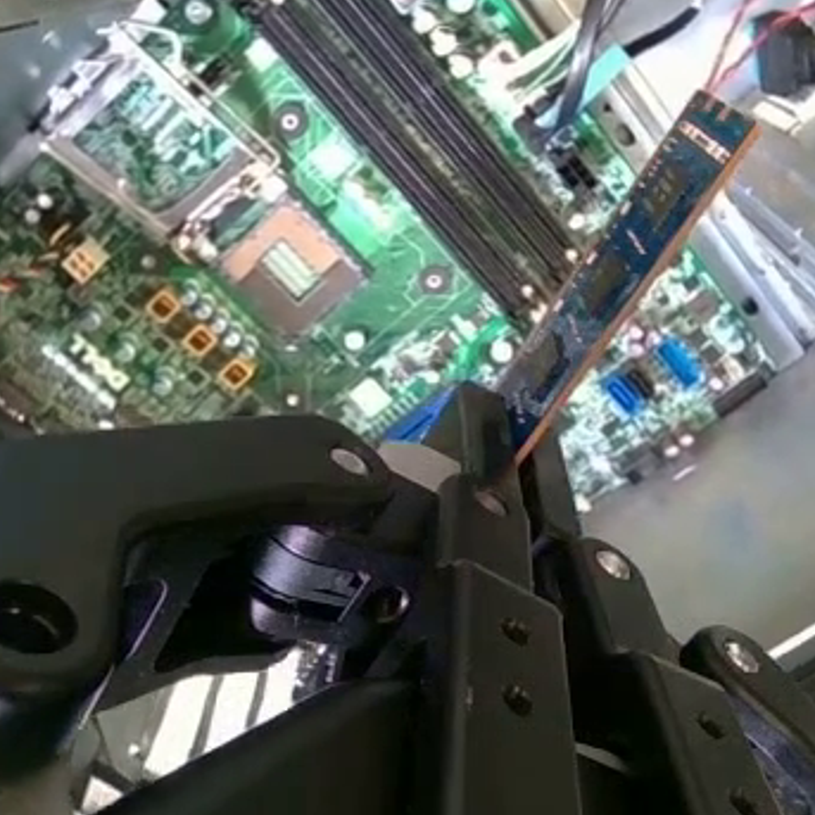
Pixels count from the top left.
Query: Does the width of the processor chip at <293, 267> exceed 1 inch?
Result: yep
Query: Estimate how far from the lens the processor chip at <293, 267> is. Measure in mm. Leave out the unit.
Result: 351
